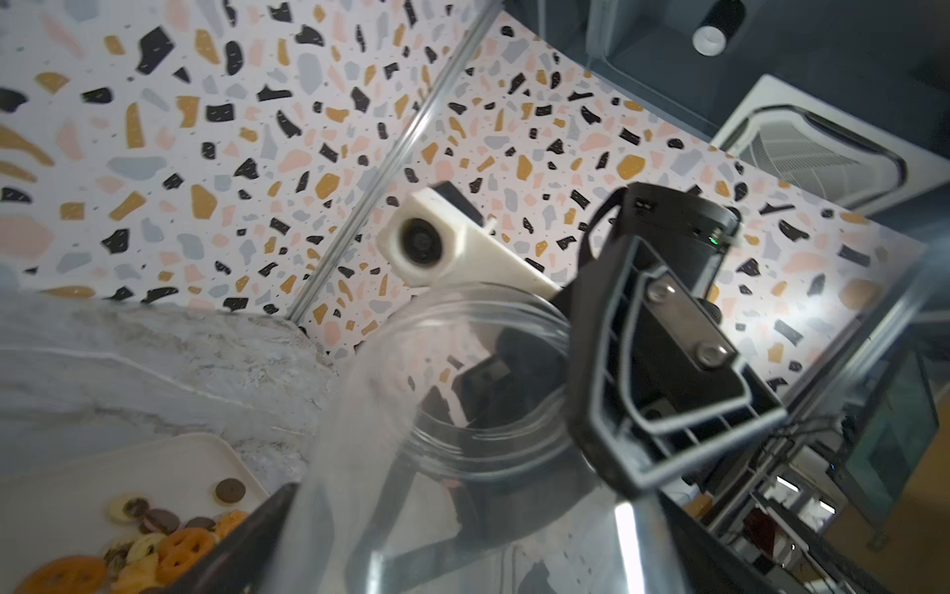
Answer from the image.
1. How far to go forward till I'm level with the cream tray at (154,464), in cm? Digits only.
18.7
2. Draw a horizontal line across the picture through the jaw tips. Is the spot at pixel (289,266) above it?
Yes.
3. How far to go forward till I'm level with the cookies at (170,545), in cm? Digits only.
10.7
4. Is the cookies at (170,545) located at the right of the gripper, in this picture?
No.
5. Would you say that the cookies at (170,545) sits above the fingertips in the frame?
No.
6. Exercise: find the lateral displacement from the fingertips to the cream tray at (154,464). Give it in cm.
34.0 left
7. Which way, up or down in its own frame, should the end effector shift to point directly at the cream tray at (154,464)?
down
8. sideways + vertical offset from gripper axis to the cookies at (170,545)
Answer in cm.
25.8 left / 21.1 down
